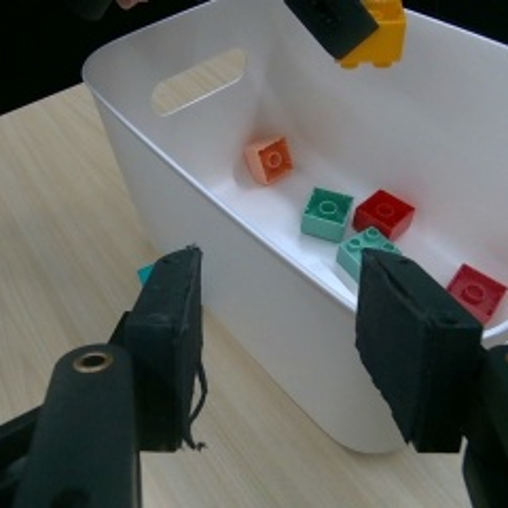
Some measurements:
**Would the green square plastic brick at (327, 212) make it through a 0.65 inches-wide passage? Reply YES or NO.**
NO.

